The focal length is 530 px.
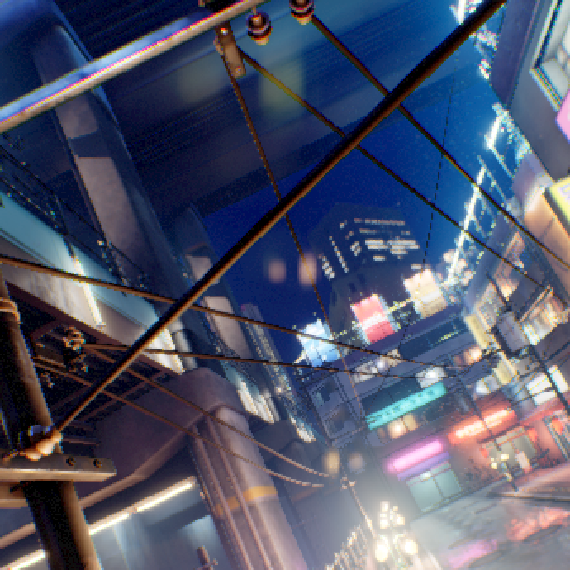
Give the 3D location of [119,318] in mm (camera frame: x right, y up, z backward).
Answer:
(-4299, -1007, -14305)

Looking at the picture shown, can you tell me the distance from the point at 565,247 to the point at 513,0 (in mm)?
10179

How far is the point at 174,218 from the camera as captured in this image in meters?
36.2

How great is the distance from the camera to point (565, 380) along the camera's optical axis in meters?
26.5

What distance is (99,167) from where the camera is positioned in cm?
2096

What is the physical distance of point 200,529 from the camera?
35498 millimetres

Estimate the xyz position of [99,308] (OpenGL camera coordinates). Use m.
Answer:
(-4.46, -0.70, -13.31)

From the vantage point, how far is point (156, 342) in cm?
1625

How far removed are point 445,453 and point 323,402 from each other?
12.6m

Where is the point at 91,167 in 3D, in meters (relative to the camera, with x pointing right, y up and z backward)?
(-6.98, 4.00, -21.02)

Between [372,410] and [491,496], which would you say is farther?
[372,410]

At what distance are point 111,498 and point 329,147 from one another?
2933 centimetres

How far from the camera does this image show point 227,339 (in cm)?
3261

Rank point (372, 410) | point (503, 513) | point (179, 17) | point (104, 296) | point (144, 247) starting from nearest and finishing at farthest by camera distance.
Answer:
point (104, 296) → point (144, 247) → point (503, 513) → point (179, 17) → point (372, 410)

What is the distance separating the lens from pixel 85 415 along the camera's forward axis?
1611 centimetres

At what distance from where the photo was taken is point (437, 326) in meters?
48.7

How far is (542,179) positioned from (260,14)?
2099cm

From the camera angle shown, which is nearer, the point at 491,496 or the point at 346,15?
the point at 346,15

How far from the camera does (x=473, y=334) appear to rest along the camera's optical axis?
35271mm

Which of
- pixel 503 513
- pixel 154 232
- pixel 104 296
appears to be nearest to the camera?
pixel 104 296

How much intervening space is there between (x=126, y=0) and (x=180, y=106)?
4.80 metres

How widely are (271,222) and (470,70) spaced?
41.0 m

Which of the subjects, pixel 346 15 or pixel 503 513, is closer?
pixel 503 513
